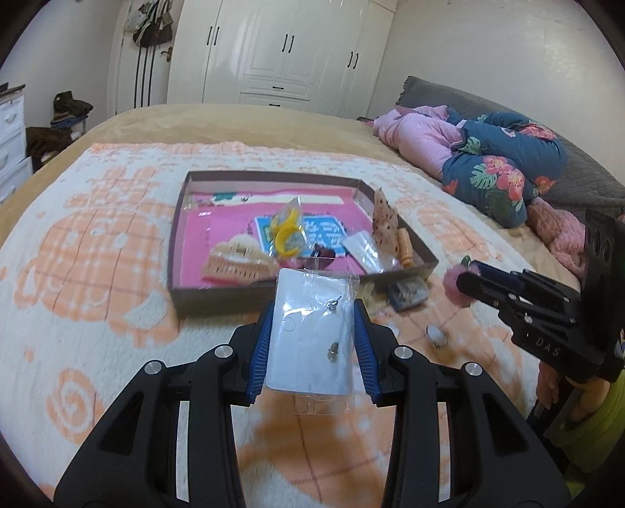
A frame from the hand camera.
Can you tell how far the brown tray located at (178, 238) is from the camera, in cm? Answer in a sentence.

It's 22.6 centimeters away.

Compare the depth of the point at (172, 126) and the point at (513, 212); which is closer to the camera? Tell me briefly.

Going with the point at (513, 212).

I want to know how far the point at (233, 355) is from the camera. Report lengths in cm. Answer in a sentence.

I'd say 7.1 centimeters.

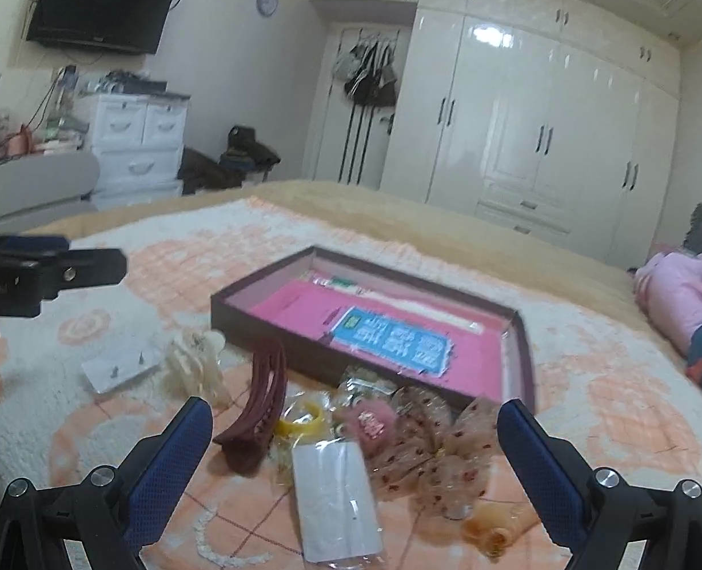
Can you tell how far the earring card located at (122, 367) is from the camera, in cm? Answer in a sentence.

It's 21.9 centimeters away.

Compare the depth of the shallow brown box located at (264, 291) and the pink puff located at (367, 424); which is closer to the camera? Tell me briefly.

Going with the pink puff.

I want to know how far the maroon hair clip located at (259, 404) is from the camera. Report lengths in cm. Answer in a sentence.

I'd say 21.7 centimeters.

